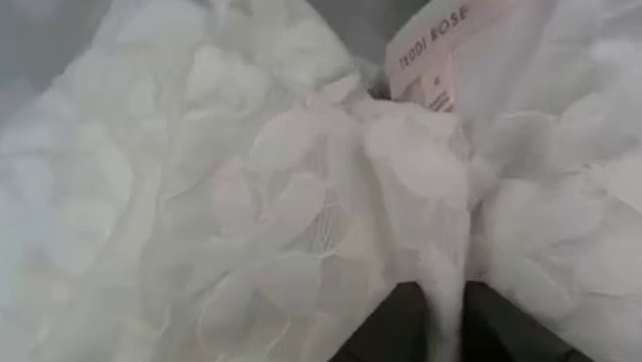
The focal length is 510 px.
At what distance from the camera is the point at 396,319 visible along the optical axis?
81 millimetres

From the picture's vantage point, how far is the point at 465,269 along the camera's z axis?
106 mm

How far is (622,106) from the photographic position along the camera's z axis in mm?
95

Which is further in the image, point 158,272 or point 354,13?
point 354,13

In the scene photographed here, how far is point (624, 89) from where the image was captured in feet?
0.31

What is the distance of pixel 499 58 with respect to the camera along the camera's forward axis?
0.374 ft

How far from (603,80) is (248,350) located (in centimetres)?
9.8

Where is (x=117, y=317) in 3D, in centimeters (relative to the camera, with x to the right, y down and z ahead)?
(-4.9, 3.3, 12.7)

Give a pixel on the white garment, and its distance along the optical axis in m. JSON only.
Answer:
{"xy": [437, 258], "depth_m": 0.106}

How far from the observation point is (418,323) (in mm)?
79

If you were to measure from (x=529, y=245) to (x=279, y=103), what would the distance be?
7.4 cm

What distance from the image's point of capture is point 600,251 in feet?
0.29

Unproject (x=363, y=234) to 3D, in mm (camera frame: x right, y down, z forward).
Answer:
(11, 13, 119)

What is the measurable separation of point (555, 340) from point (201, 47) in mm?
116

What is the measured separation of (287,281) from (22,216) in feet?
0.25

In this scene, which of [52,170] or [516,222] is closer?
[516,222]

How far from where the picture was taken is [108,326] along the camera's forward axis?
12.7 cm
